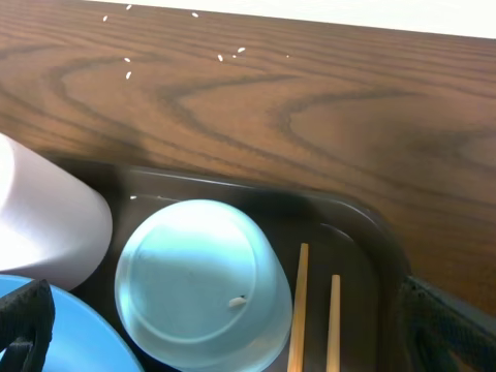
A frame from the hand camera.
- Gripper yanks the white cup at x=0, y=212 sideways, camera view: which way does it go, left or right?
= right
- If someone accidentally deleted half the image and the part of the black tray at x=324, y=220 vanished, which half went, right or left?
= right
